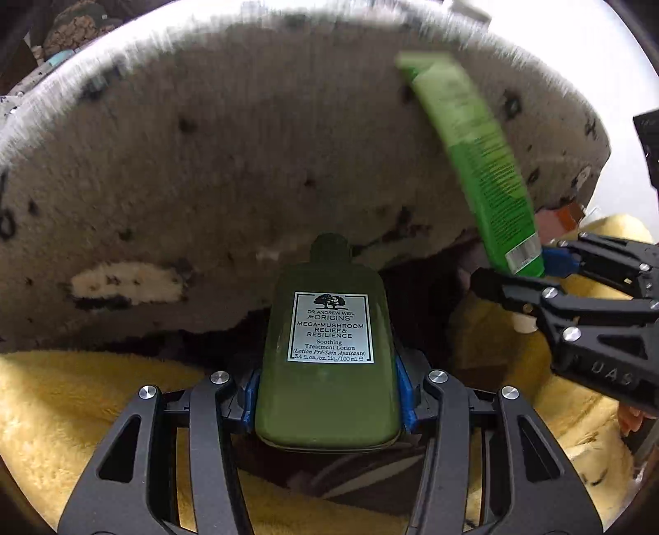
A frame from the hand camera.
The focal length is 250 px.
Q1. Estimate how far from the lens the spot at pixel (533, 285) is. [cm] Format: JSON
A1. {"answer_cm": 9.3}

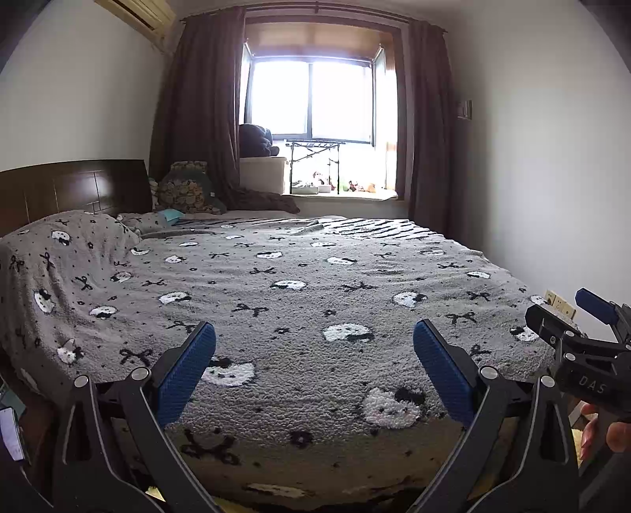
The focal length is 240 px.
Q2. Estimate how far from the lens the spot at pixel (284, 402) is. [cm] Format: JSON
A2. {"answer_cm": 28.9}

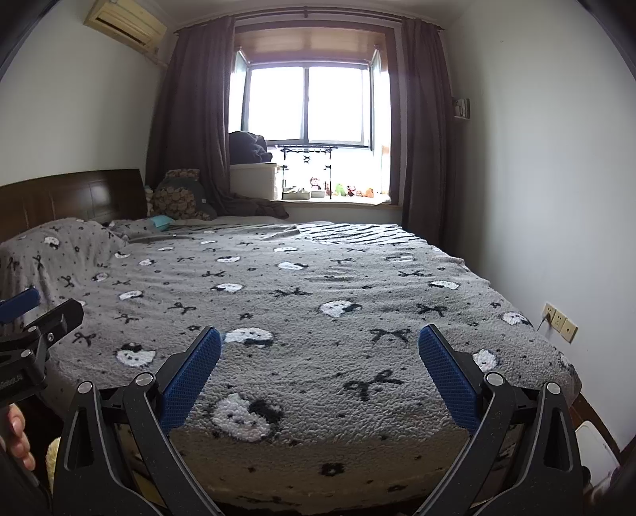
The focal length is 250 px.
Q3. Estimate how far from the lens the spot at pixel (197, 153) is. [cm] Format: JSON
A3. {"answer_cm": 166.6}

